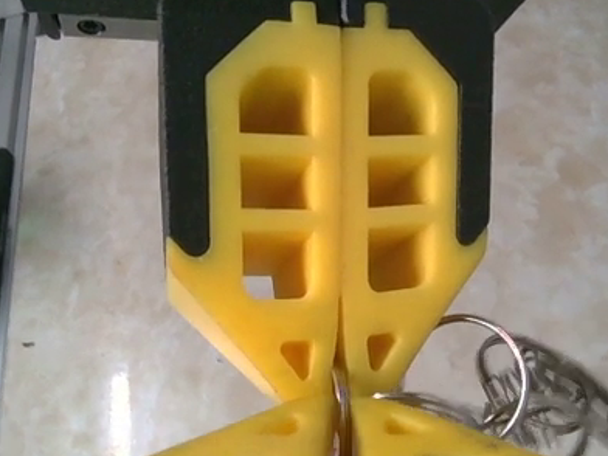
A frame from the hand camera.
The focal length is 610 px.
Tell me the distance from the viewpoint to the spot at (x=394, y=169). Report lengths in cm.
Around 10.1 cm.
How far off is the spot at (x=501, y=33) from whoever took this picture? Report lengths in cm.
Around 60.5 cm.
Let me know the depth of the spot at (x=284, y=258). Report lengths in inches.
Around 4.1 in.
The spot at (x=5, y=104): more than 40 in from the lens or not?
No.
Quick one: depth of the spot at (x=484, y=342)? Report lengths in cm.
Around 45.2 cm.
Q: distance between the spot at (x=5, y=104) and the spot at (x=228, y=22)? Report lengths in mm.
Around 667 mm.
